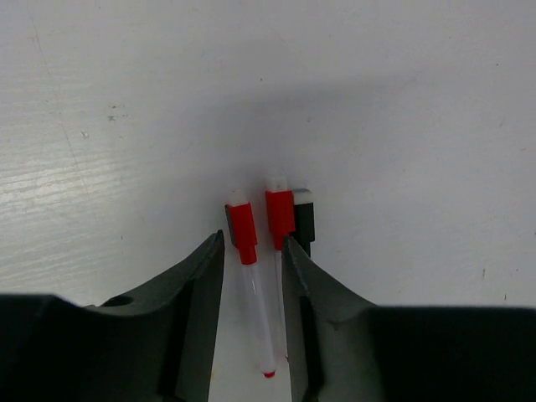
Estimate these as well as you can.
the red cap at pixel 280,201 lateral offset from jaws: right: 1.3 cm
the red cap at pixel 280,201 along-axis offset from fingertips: 3.4 cm
